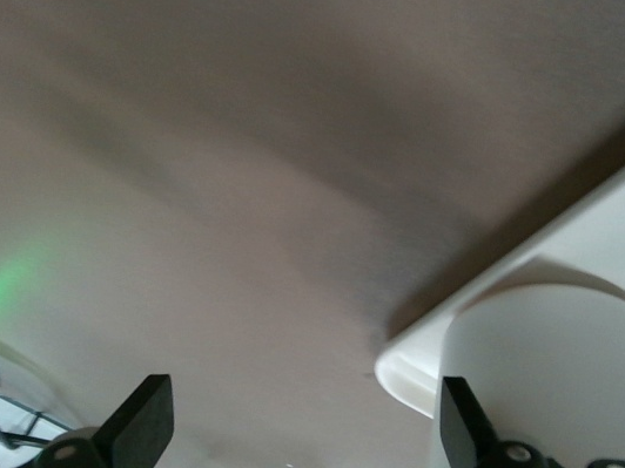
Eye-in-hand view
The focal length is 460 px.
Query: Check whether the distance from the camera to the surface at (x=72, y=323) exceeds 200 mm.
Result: yes
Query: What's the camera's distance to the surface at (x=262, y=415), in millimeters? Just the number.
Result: 367
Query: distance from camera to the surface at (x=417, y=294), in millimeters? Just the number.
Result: 210
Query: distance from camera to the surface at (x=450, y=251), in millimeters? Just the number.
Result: 185
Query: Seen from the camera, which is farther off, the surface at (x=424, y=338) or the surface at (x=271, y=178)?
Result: surface at (x=424, y=338)
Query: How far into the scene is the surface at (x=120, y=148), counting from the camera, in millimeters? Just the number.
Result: 208
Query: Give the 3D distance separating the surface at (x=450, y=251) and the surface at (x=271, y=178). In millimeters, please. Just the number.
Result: 80
